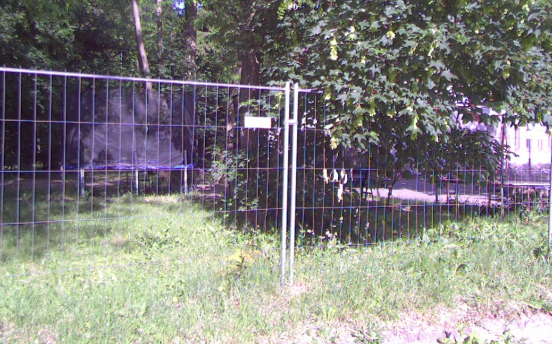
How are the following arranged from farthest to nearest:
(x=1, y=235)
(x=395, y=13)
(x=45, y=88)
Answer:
(x=45, y=88) → (x=1, y=235) → (x=395, y=13)

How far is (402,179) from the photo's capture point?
27748 millimetres

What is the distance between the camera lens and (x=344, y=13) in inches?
195

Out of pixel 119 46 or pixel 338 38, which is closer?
pixel 338 38

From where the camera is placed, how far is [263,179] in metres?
7.38

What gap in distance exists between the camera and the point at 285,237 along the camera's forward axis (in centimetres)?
734

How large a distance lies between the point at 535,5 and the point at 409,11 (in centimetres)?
100

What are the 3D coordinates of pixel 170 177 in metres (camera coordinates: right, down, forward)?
(-3.57, 0.18, 17.37)

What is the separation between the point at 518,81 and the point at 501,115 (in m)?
0.57

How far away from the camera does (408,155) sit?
324 inches

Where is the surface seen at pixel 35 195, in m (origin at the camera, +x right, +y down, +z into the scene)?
(-6.00, 0.56, 12.55)

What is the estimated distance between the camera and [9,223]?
8.11 meters

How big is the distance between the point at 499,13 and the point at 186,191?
32.2ft

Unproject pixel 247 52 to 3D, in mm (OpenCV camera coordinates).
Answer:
(-453, -1765, 7952)

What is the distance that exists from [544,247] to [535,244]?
178 mm

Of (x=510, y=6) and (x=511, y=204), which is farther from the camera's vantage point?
(x=511, y=204)

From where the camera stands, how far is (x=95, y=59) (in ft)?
83.8

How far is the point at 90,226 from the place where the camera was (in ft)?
25.4

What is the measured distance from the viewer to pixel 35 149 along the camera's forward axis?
22736 millimetres

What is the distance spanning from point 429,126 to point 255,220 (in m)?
3.78

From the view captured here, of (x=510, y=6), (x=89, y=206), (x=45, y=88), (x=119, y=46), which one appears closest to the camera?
(x=510, y=6)

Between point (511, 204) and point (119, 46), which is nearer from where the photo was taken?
point (511, 204)

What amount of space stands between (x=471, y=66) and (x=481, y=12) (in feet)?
1.61
